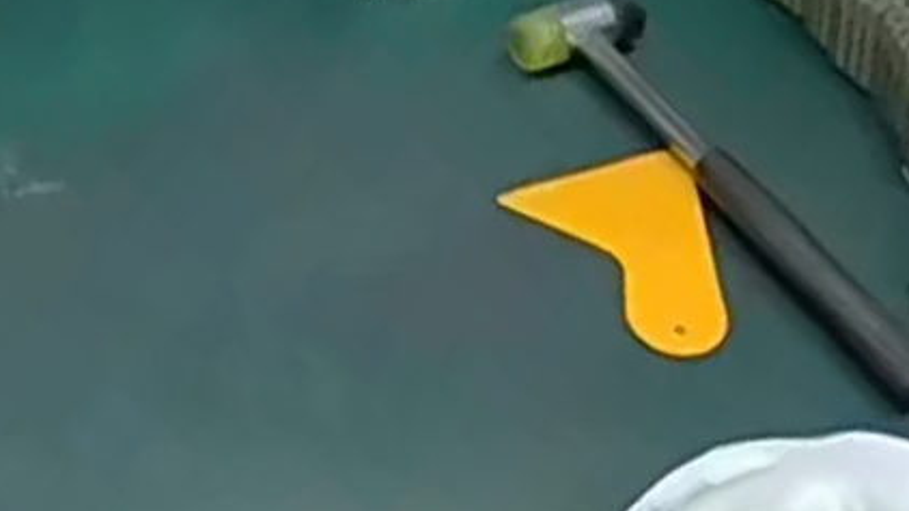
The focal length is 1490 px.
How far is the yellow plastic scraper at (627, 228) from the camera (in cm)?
57.2
